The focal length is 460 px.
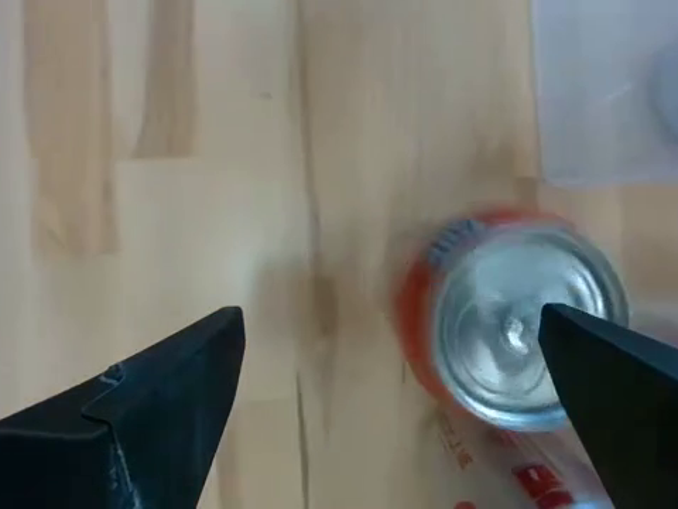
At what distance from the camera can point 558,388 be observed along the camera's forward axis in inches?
4.15

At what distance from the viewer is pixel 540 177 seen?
0.794ft

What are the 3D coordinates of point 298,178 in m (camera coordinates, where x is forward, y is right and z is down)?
(0.243, -0.021, -0.040)

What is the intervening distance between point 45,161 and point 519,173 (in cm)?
24.9

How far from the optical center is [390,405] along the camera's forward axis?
0.805 feet

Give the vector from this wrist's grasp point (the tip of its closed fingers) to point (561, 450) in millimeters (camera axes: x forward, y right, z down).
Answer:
(64, 71, 57)

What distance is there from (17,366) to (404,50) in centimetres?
26.3

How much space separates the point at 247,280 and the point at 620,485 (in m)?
0.193

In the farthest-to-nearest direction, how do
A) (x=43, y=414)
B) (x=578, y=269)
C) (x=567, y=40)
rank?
(x=567, y=40) > (x=578, y=269) > (x=43, y=414)

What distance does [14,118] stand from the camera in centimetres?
24.4

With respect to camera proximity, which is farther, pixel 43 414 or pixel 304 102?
pixel 304 102

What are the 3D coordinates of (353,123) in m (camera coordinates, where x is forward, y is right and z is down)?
(0.243, 0.008, -0.069)

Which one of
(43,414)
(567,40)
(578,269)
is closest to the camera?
(43,414)

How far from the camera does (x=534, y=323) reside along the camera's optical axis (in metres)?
0.123

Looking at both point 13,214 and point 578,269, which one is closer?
point 578,269

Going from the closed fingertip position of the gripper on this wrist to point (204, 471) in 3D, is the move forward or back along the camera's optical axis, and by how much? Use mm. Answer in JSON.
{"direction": "back", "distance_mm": 21}

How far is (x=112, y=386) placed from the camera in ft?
0.229

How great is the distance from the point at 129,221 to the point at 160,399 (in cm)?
19.6

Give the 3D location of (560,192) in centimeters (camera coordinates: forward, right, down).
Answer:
(24.2, 11.9, -3.3)

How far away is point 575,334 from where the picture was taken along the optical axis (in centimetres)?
9.7

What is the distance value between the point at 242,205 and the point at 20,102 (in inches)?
4.98

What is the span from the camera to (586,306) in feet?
0.398

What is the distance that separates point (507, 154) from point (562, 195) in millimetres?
37

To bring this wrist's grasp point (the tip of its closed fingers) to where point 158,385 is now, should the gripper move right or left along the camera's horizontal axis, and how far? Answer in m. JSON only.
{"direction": "left", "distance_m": 0.043}

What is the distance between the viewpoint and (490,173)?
242mm

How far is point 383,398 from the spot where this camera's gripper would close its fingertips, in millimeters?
149
